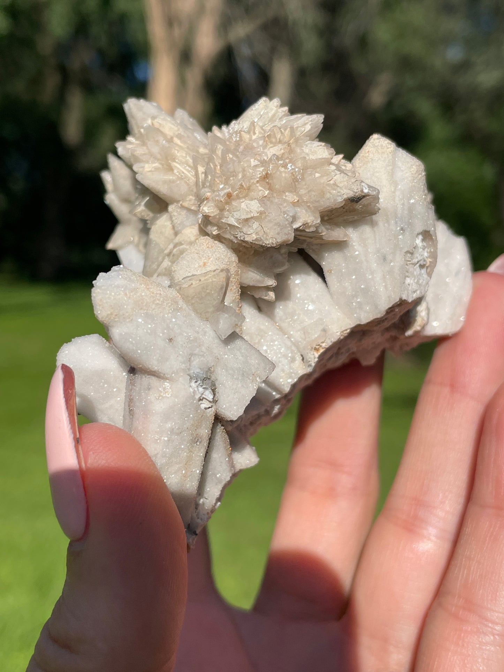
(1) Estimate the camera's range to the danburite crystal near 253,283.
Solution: The distance between the lens and the danburite crystal near 253,283 is 175 millimeters.
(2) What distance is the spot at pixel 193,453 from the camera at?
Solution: In camera coordinates, the spot at pixel 193,453 has a depth of 161 millimeters.
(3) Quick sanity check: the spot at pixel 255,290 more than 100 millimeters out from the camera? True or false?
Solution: True
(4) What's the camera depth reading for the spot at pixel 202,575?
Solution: The spot at pixel 202,575 is at a depth of 206 millimeters.
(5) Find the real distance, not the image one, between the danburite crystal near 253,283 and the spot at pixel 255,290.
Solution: The direct distance between the danburite crystal near 253,283 and the spot at pixel 255,290 works out to 3 millimeters.
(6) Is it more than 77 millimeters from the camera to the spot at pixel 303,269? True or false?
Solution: True
